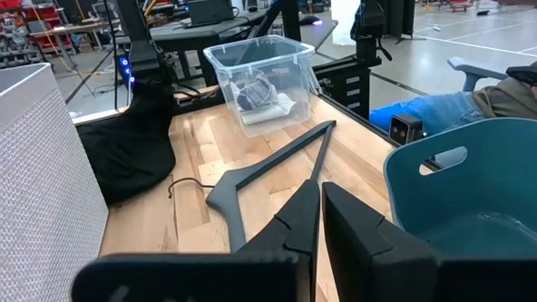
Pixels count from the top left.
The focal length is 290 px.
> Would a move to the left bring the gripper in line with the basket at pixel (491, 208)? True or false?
False.
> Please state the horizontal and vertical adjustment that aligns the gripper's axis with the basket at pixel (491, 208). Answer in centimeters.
right by 23.0, then down by 14.2
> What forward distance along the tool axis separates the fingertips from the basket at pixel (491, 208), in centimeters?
20.9
